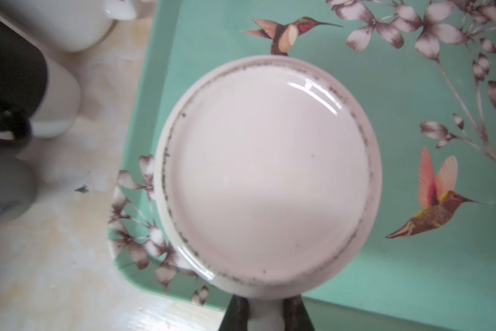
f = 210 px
Which horizontal direction in the frame leads the teal tray located at [424, 270] to the mug?

left

Look at the teal tray located at [424, 270]. Is the mug closer to the camera than that, or farther?

closer

Which way does the teal tray located at [424, 270] have to go in the picture to reach the mug? Up or down?

up

